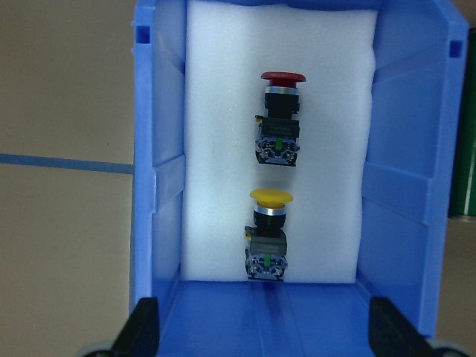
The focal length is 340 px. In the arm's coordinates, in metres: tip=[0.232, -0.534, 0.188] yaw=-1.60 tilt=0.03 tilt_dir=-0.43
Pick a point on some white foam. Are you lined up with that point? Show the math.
White foam: pixel (236, 42)
Spot straight below the gripper: (253, 230)
Error right in the picture ≈ -0.011 m
Error up in the picture ≈ 0.168 m
Picture right, in the arm's axes = (cos(yaw), sin(yaw)) = (cos(-1.60), sin(-1.60)) = (-0.029, -1.000)
Picture up, in the arm's axes = (-sin(yaw), cos(yaw)) = (1.000, -0.029)
Move = error right * picture right + error up * picture up = -0.011 * (-0.029, -1.000) + 0.168 * (1.000, -0.029) = (0.168, 0.006) m
New position = tip + move = (0.232, -0.534) + (0.168, 0.006) = (0.400, -0.528) m
Distance to move = sqrt(0.168^2 + 0.006^2) = 0.168 m
Lined up (within 0.02 m)? 0.168 >= 0.02, so no
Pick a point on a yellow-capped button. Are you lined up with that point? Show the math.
Yellow-capped button: pixel (268, 197)
Spot straight below the gripper: (253, 230)
Error right in the picture ≈ 0.013 m
Error up in the picture ≈ 0.030 m
Picture right, in the arm's axes = (cos(yaw), sin(yaw)) = (cos(-1.60), sin(-1.60)) = (-0.029, -1.000)
Picture up, in the arm's axes = (-sin(yaw), cos(yaw)) = (1.000, -0.029)
Move = error right * picture right + error up * picture up = 0.013 * (-0.029, -1.000) + 0.030 * (1.000, -0.029) = (0.030, -0.014) m
New position = tip + move = (0.232, -0.534) + (0.030, -0.014) = (0.262, -0.548) m
Distance to move = sqrt(0.030^2 + (-0.014)^2) = 0.033 m
Lined up (within 0.02 m)? 0.033 >= 0.02, so no
